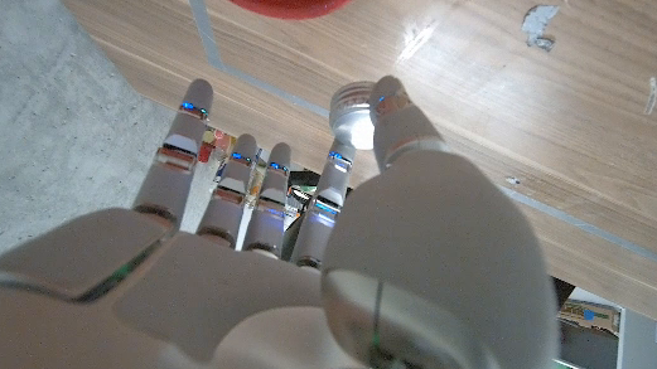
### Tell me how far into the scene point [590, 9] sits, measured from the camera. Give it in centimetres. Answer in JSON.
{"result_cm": 17.4}

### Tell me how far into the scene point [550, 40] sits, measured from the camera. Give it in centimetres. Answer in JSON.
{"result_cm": 19.7}

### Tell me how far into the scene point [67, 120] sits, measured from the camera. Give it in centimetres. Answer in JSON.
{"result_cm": 44.3}

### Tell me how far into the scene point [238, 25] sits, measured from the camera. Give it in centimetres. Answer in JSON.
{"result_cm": 28.5}

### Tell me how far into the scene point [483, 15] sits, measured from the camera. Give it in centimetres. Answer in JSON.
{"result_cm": 19.7}

